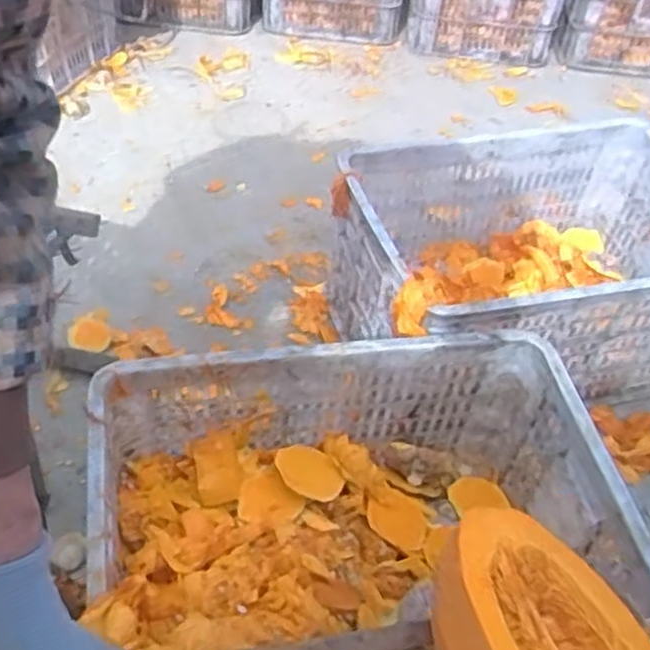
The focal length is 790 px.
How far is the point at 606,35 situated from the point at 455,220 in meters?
0.806

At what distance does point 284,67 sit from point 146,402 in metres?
1.137

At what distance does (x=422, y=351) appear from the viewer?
0.858 metres

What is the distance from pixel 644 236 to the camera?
1.214 metres

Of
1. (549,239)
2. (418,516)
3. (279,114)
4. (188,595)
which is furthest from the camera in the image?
(279,114)

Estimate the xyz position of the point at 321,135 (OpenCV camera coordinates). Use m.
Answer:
(-0.011, -0.374, 1.570)

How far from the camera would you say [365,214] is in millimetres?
1021

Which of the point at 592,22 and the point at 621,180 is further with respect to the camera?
the point at 592,22

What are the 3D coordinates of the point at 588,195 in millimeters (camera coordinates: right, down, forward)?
(408, -202, 1283)

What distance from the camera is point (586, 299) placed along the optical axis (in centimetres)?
96.1

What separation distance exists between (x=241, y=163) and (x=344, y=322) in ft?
1.630

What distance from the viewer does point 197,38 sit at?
178.9 cm

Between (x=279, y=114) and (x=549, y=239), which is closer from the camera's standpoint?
(x=549, y=239)

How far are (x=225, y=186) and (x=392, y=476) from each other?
0.713 m

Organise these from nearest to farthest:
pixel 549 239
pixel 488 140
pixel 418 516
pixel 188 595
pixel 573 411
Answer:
1. pixel 188 595
2. pixel 573 411
3. pixel 418 516
4. pixel 488 140
5. pixel 549 239

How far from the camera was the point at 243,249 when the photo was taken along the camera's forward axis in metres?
1.347

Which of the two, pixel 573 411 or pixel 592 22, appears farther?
pixel 592 22

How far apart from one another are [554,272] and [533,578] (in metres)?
0.839

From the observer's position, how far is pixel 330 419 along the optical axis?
36.31 inches

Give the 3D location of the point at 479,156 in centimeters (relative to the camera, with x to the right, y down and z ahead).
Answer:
(22.3, -24.8, 119.1)

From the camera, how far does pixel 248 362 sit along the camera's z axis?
0.828 metres

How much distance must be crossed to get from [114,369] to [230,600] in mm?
262

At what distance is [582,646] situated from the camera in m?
0.465
